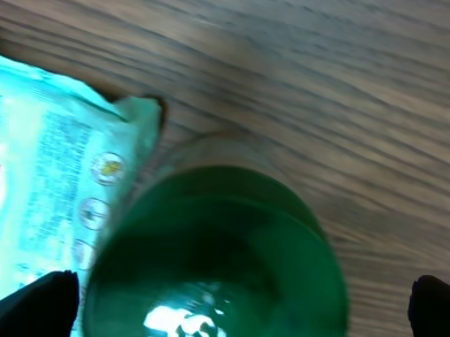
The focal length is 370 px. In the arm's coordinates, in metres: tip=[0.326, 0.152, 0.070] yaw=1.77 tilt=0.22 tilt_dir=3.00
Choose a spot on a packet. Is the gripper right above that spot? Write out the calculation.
Packet: at (45, 147)
Where the gripper would land: (244, 293)
Offset right in the picture ≈ -0.071 m
Offset up in the picture ≈ 0.028 m
Picture right, in the arm's axes = (cos(yaw), sin(yaw)) = (cos(1.77), sin(1.77)) = (-0.198, 0.980)
Picture up, in the arm's axes = (-sin(yaw), cos(yaw)) = (-0.980, -0.198)
Move = offset right × picture right + offset up × picture up = -0.071 × (-0.198, 0.980) + 0.028 × (-0.980, -0.198) = (-0.013, -0.075) m
Target = tip + move = (0.326, 0.152) + (-0.013, -0.075) = (0.313, 0.077) m
Distance to move = √((-0.013)² + (-0.075)²) = 0.076 m
Lined up (within 0.02 m)? 0.076 ≥ 0.02, so no
